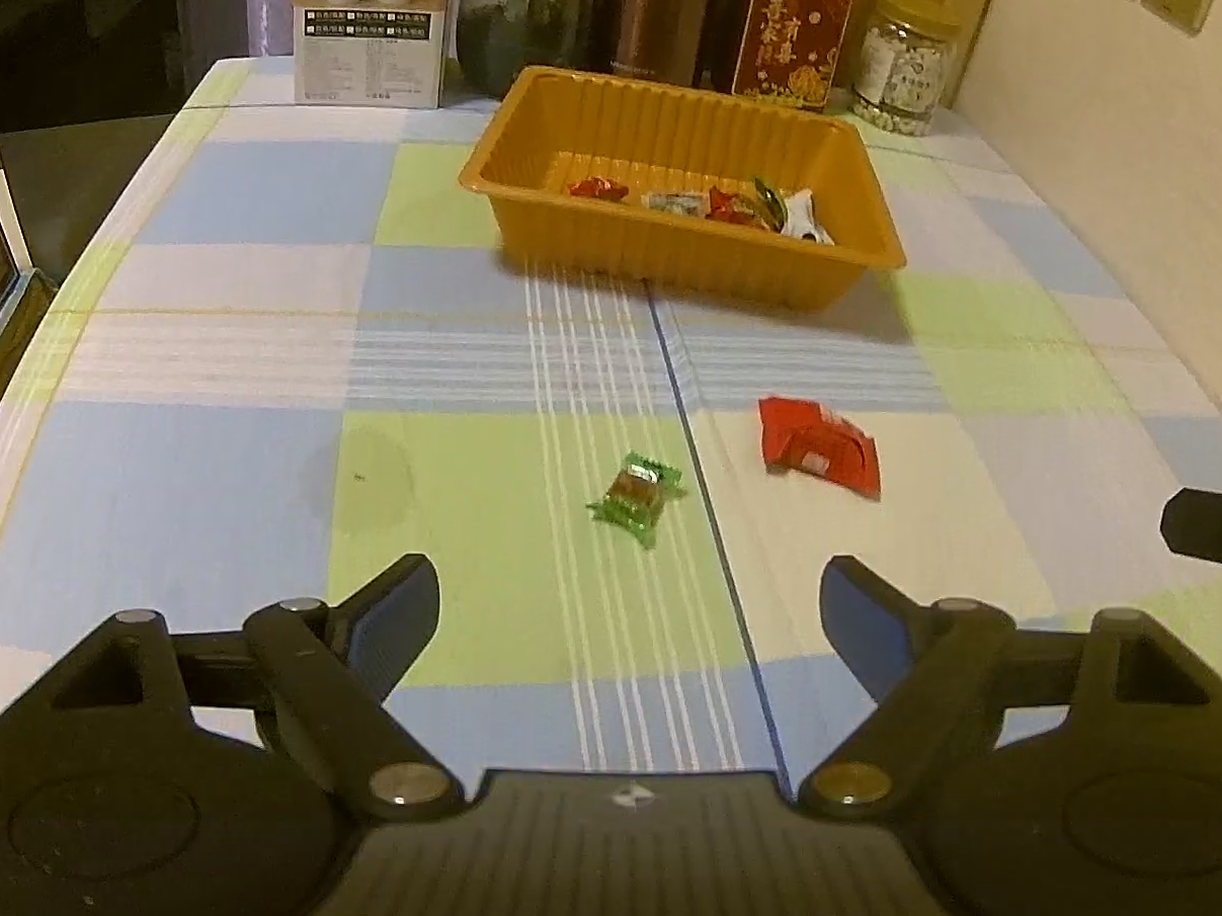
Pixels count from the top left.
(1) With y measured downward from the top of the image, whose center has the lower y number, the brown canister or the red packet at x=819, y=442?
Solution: the brown canister
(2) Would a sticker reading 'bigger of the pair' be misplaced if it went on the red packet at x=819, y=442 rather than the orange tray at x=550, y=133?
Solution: yes
